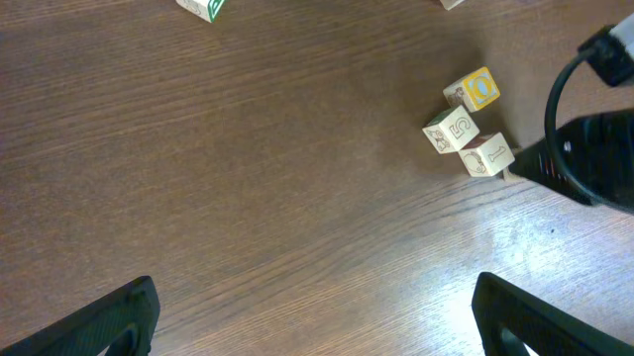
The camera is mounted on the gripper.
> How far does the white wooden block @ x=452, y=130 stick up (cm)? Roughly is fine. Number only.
3
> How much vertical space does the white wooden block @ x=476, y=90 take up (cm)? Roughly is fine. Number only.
3
